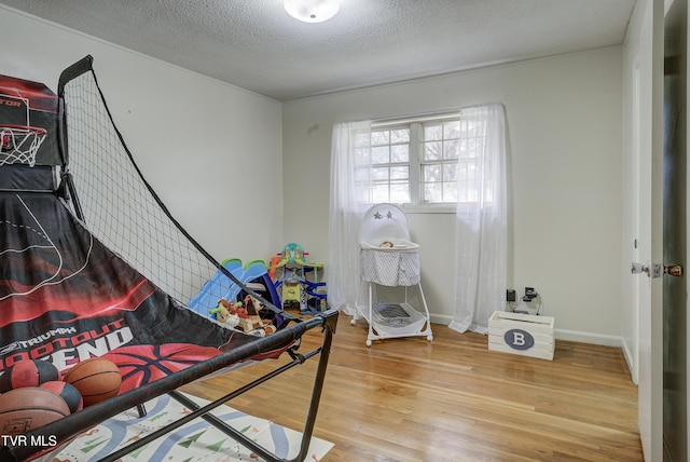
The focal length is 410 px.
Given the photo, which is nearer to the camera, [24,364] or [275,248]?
[24,364]

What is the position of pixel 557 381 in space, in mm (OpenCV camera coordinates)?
(1425, 1007, 2754)

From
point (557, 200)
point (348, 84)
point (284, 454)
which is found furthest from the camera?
point (348, 84)

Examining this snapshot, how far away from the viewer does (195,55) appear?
11.5ft

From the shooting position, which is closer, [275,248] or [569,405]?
[569,405]

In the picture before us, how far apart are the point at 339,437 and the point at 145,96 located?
3.08m

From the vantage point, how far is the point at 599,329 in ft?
11.4

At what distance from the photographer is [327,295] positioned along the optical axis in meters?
4.66

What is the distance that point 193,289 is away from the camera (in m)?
3.83

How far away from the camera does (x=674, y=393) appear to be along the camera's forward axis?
1.77 m

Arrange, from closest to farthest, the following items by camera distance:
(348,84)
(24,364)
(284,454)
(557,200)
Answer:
(24,364)
(284,454)
(557,200)
(348,84)

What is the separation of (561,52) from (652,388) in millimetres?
2896

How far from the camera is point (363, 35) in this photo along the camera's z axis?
10.1ft

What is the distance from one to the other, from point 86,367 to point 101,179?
86.4 inches

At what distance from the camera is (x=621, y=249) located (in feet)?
11.0

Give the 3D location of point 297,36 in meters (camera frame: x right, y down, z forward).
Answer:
(-0.36, -1.47, 3.10)

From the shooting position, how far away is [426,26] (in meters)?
2.94

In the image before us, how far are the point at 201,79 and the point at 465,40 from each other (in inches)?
96.9

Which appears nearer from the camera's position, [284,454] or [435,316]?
[284,454]

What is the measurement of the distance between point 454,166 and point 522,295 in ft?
4.51

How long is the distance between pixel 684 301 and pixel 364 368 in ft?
6.53

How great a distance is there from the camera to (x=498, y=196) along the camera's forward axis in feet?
12.1

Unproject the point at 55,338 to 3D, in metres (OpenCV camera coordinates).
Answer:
(-1.35, 0.50, 1.92)
